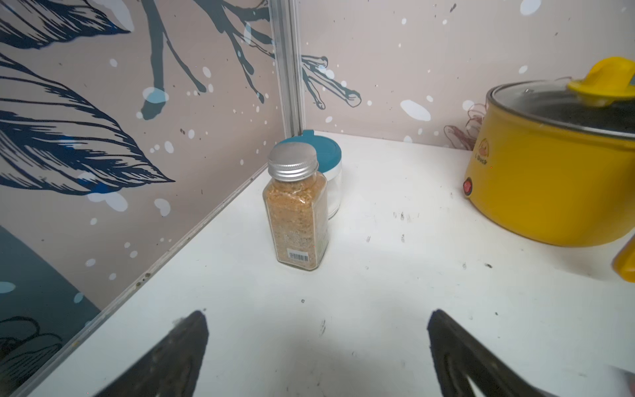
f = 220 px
Query: The spot at pixel [66, 30] is how far from the spot at pixel [444, 22]?
A) 0.224 metres
B) 1.057 metres
C) 0.487 metres
Result: C)
Query: Need depth of the spot at pixel [444, 22] from the camera.
A) 0.134 metres
B) 0.223 metres
C) 0.372 metres
Result: C)
Query: At what distance from the camera does the spot at pixel [66, 30] appear?
A) 0.394 metres
B) 0.195 metres
C) 0.795 metres
D) 0.097 metres
Result: B)
Query: What's the distance from my viewpoint to the spot at pixel [198, 177]?
A) 0.554 metres
B) 0.350 metres
Result: B)
Query: Taking depth into account, what's the distance between the spot at pixel [342, 311] and the spot at pixel [380, 141]?
A) 0.343 metres
B) 0.617 metres
Result: A)
Query: Tell me how far into the scene the spot at pixel [342, 311] sits, measured from the camera.
A) 0.118 metres
B) 0.338 metres
C) 0.069 metres
D) 0.199 metres
Result: D)
Query: Of the spot at pixel [488, 218] and the spot at pixel [510, 81], which one is farther from the camera?
A) the spot at pixel [488, 218]
B) the spot at pixel [510, 81]
Result: B)
